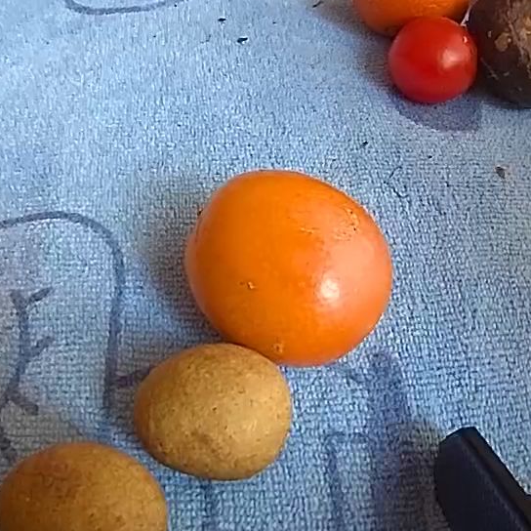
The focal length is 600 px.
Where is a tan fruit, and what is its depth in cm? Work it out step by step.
Position in the image: (214, 409)
Endpoints: (133, 411), (291, 411)
Size in the image = 291 - 133 = 158 px
Real size: about 2.8 cm
Depth = focal length * real size / size in the image = 600 * 2.8 / 158 = 10.6 cm
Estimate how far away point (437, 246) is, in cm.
13.8
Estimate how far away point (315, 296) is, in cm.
10.4
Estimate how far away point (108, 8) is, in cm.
20.3
